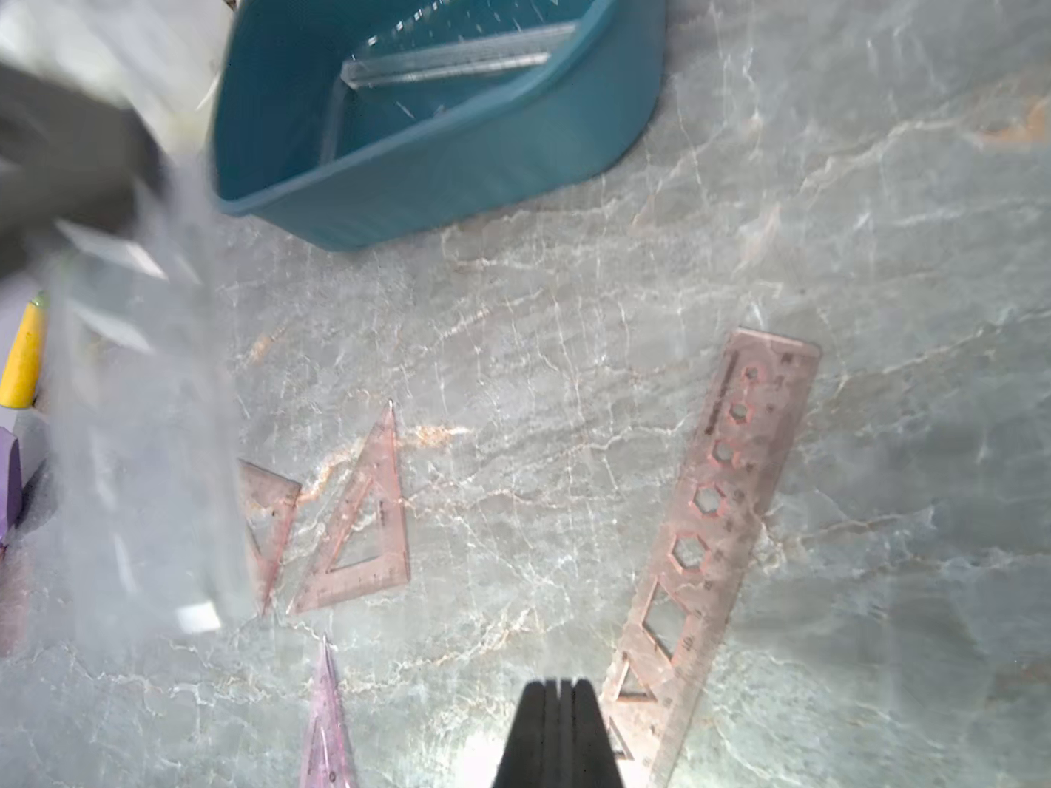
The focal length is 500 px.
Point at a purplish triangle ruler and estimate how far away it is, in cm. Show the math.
Pixel: (741, 445)
Edge pixels: (648, 561), (736, 592)
Apparent size = sqrt((736 - 648)**2 + (592 - 561)**2) = 93 px
Actual size ~ 3.1 cm
Distance = focal length * actual size / apparent size = 500 * 3.1 / 93 = 16.7 cm
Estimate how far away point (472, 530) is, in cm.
21.9
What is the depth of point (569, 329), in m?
0.215
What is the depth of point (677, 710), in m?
0.167
